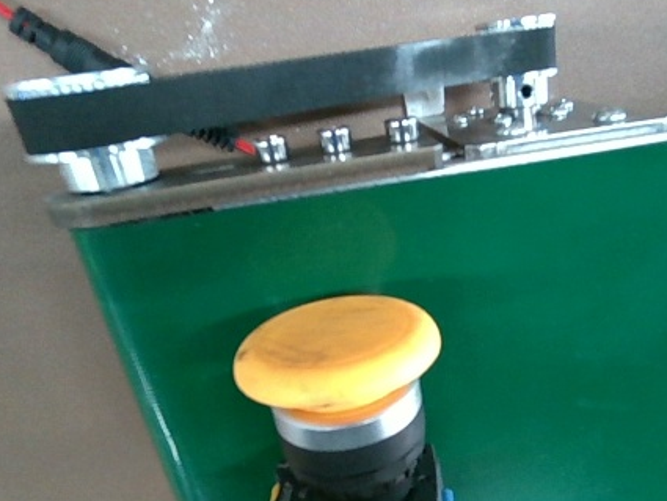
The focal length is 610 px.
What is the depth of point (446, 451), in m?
0.161
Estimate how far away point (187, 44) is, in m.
0.169
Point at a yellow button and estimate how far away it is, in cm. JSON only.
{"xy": [342, 352], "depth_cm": 10.9}
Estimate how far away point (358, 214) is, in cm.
12.9
